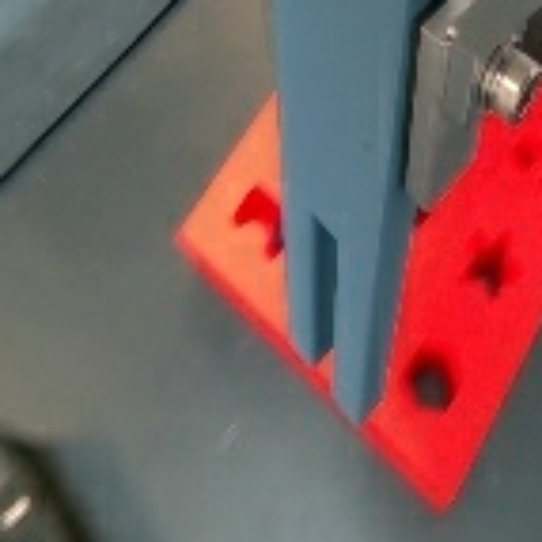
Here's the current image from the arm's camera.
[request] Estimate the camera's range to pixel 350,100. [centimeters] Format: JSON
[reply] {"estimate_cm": 12.9}
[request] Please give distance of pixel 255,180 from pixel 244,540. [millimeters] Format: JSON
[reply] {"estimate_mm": 189}
